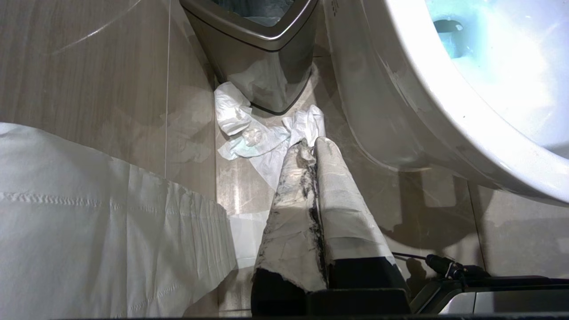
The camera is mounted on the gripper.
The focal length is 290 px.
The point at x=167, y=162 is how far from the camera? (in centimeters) 43
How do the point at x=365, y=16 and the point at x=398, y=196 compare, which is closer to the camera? point at x=365, y=16
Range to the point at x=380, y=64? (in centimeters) 41
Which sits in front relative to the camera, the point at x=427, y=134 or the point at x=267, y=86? point at x=427, y=134
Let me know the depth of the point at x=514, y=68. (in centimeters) 46
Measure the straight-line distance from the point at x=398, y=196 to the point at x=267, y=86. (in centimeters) 39
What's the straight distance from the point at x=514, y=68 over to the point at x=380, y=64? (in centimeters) 23
